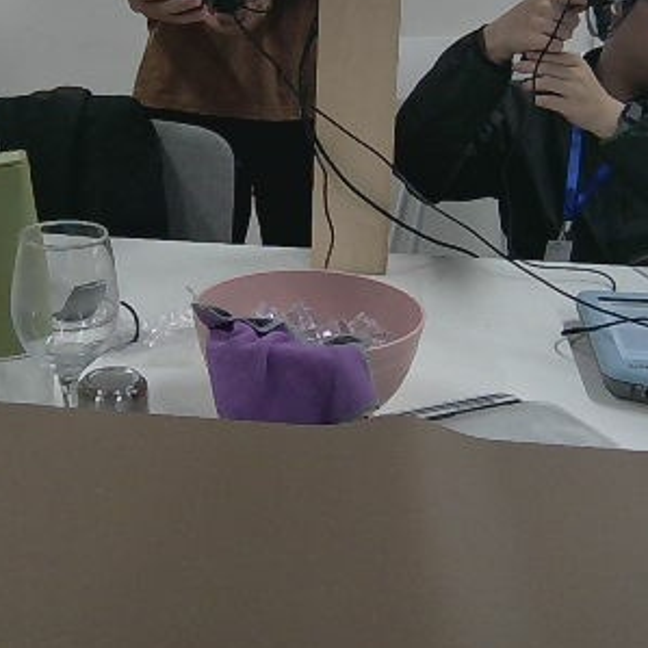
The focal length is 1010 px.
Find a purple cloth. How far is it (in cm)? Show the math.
Pixel: (269, 376)
Edges: (208, 362), (376, 393)
Span in the image = sqrt((376 - 208)**2 + (393 - 362)**2) = 171 px
Actual span ~ 12.9 cm
Depth = focal length * actual span / span in the image = 1010 * 12.9 / 171 = 76.2 cm
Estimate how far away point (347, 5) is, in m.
1.157
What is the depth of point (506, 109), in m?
1.494
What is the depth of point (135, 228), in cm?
142.7
